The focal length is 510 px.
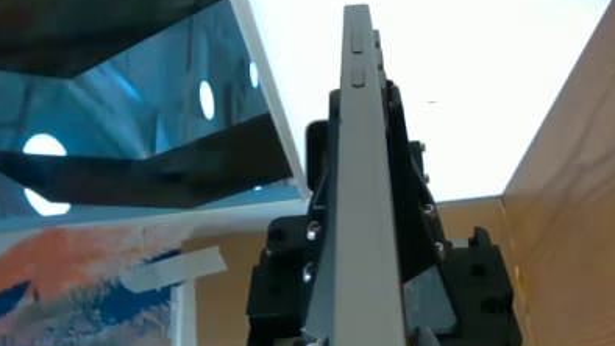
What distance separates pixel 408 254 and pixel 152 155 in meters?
0.72

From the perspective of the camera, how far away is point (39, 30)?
56.8 cm

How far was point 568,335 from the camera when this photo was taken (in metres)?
0.67

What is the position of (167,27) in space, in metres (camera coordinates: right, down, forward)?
(-0.147, -0.155, 0.566)

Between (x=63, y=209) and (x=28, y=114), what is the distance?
0.32m

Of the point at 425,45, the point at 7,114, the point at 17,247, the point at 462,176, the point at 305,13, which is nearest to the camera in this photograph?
the point at 305,13

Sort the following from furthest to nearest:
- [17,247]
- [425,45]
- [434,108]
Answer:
[17,247] > [434,108] > [425,45]

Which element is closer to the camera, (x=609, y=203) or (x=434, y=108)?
(x=609, y=203)

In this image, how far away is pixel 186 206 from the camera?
3.247ft

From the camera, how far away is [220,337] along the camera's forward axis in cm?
88.9

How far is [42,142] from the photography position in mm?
766

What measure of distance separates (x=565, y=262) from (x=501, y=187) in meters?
0.26

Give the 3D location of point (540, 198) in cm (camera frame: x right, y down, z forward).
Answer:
(35.1, 3.8, 72.6)

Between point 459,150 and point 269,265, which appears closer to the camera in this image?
point 269,265

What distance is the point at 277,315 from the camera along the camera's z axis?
18.2 centimetres

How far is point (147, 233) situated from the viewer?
0.99 metres

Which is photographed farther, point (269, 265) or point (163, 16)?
point (163, 16)

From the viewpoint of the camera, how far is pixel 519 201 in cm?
82.8

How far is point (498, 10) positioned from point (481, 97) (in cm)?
15.6

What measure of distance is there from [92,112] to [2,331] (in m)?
0.50

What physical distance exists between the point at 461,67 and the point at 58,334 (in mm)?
818

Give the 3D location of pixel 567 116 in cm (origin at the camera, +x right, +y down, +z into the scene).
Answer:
(32.6, -7.2, 60.5)

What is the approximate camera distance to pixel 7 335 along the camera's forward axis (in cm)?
93.8
